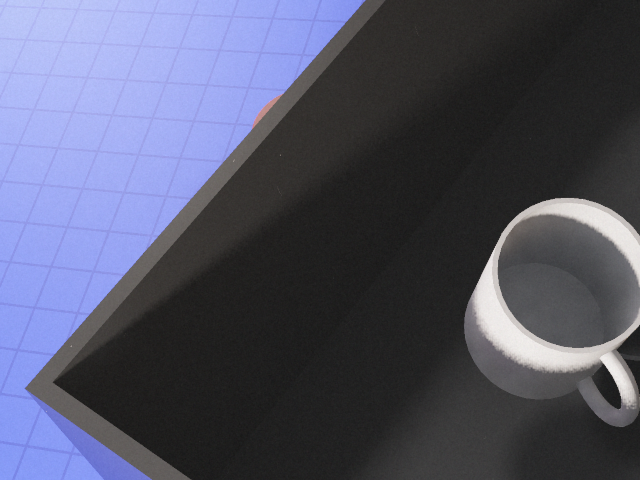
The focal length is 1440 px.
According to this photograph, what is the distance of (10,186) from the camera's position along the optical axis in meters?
1.174

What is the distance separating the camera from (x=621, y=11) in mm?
1122

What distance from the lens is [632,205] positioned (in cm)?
102.4

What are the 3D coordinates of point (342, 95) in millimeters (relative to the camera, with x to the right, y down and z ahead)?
(14, -90, 899)

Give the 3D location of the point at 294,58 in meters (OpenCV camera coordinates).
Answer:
(-0.021, -0.148, 1.178)

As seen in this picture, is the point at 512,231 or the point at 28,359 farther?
the point at 28,359

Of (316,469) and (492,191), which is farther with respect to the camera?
(492,191)

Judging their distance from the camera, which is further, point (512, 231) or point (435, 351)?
point (435, 351)

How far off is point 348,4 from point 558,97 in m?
0.208

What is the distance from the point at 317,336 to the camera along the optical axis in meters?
1.009

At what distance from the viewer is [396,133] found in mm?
972

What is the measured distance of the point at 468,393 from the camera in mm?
974

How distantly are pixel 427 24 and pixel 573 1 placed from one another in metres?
0.201

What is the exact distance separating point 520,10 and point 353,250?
0.214 m

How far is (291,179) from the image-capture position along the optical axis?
2.934 feet

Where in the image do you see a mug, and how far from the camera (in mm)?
(562,302), 885 mm

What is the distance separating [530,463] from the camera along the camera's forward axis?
0.936m

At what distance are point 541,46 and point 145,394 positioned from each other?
42.2cm
